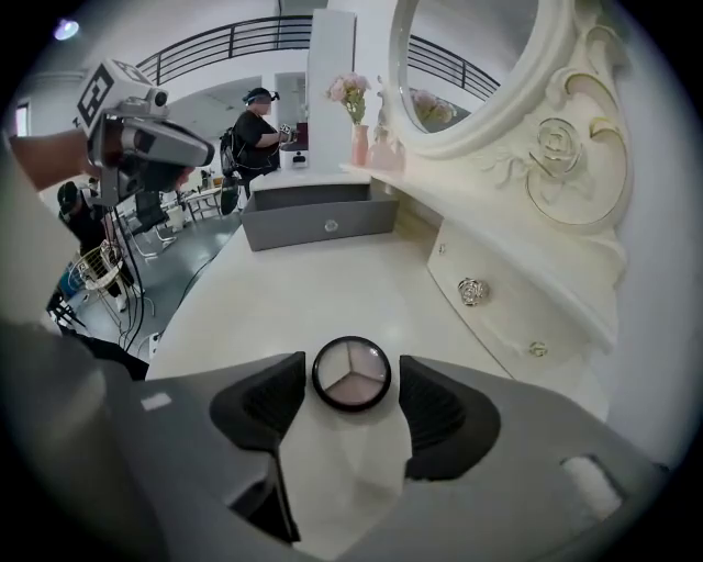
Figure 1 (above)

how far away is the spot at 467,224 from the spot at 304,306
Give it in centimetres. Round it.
16 cm

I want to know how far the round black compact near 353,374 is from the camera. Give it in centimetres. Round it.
10 cm

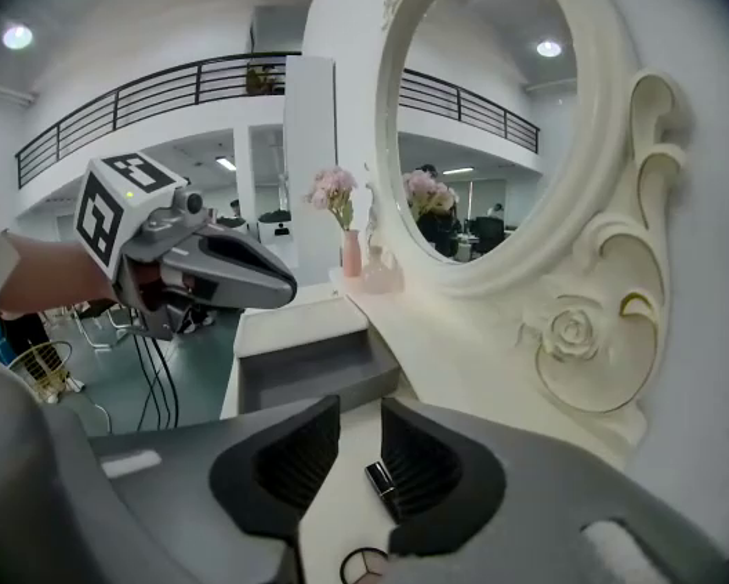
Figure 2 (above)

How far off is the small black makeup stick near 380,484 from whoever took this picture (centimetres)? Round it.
18 cm

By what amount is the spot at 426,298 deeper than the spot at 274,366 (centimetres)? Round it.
6 cm

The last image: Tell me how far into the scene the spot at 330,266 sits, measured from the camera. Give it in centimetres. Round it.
115 cm

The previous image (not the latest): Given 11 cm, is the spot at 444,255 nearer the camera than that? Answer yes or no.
No

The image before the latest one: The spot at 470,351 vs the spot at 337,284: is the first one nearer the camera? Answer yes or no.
Yes

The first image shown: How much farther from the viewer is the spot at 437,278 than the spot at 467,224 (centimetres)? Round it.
7 cm

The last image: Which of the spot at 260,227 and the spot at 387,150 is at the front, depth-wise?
The spot at 387,150

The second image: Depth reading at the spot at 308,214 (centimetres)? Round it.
102 cm

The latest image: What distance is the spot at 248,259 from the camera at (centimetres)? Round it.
18 cm

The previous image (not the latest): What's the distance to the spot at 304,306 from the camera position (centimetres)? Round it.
15 cm

